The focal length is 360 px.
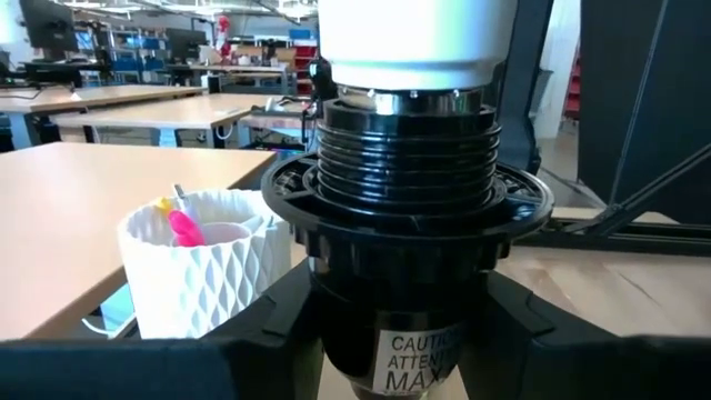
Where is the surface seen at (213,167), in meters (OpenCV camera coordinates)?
(-0.359, -0.089, 0.894)

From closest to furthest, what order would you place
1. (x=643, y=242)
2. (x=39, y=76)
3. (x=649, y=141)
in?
(x=643, y=242) → (x=649, y=141) → (x=39, y=76)

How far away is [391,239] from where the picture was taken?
0.062m

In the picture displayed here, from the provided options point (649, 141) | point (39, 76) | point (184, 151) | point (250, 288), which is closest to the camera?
point (250, 288)

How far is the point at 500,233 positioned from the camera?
0.205ft

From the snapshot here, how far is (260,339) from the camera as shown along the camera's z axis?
0.056 m

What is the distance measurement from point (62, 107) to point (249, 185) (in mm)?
1594

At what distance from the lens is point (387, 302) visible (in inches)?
2.73

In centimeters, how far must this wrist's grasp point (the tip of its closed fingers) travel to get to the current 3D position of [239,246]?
14.2

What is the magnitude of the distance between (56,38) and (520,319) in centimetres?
429.2

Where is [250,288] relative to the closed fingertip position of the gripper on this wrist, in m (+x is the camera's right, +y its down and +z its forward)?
(-0.081, 0.037, 0.127)

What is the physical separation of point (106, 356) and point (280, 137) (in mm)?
2101

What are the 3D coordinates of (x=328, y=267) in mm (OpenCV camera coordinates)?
(-6, 13, 74)

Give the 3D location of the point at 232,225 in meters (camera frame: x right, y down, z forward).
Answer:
(-0.100, 0.017, 0.286)

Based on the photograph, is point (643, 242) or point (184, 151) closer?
point (643, 242)

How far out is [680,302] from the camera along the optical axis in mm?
393

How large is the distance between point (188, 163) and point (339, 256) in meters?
0.961

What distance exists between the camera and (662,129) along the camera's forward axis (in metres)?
2.441

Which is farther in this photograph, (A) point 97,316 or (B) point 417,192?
(A) point 97,316

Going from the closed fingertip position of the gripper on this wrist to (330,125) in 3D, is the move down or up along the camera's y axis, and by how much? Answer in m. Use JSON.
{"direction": "up", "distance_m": 0.035}

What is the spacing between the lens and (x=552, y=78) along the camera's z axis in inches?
170.04

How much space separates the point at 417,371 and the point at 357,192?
4.1 centimetres

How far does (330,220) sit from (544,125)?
5115mm

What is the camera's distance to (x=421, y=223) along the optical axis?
2.58 inches

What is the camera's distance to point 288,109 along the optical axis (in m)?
2.006

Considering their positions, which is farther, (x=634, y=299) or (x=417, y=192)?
(x=634, y=299)

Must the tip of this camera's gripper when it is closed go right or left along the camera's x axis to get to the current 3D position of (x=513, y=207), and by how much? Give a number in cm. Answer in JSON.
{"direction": "right", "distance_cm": 2.2}
